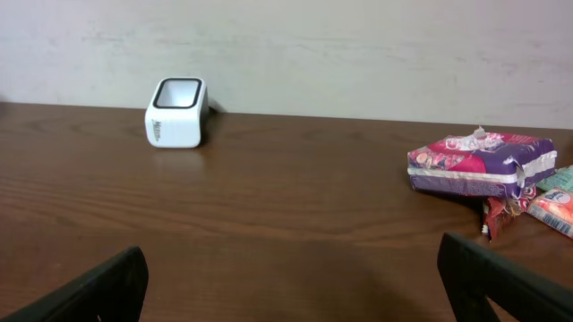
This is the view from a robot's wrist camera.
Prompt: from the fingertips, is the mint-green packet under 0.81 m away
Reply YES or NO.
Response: YES.

